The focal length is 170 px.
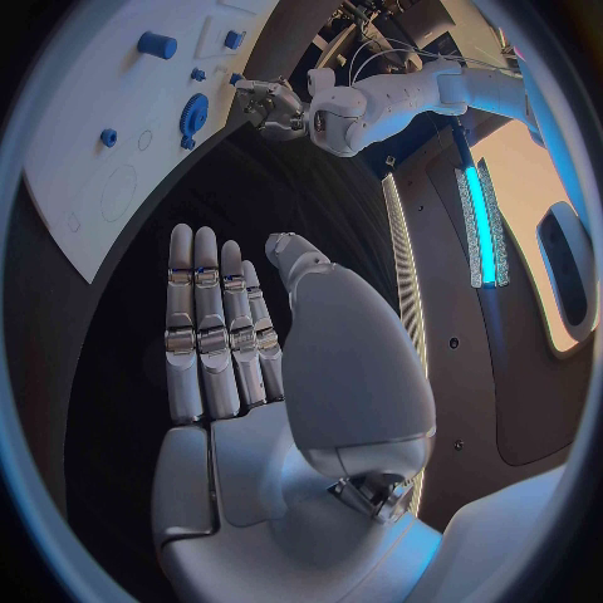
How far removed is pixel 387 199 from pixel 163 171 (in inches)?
113.76

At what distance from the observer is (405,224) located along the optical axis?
6.039ft

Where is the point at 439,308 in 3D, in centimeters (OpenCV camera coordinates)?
(125.1, 4.8, 117.7)

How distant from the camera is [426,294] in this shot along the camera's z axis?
1.327m

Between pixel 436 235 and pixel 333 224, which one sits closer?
pixel 333 224

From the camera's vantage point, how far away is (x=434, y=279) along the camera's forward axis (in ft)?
4.252

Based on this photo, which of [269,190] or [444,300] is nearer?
[269,190]

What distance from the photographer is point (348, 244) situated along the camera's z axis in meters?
1.158

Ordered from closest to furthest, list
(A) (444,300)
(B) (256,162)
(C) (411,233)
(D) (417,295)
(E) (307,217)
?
(B) (256,162) < (E) (307,217) < (A) (444,300) < (D) (417,295) < (C) (411,233)

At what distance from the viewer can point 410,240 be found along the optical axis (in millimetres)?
1699

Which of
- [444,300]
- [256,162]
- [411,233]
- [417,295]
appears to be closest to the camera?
[256,162]

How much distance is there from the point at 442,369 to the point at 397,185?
2342 mm

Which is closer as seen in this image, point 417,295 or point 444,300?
point 444,300

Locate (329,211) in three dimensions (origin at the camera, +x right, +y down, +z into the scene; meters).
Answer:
(0.232, -0.508, 1.116)

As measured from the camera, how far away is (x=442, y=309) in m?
1.141

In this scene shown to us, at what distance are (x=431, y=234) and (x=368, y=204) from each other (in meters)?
0.765

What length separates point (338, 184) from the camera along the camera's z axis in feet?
4.483

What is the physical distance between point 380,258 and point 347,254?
584 millimetres

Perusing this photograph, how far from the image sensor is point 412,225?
172.3 centimetres

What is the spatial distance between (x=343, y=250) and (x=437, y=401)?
3.836ft

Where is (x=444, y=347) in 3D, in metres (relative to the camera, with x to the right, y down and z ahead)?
(1.184, 0.295, 1.036)

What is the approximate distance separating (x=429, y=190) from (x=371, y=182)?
2.773ft

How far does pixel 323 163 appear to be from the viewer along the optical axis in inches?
51.31
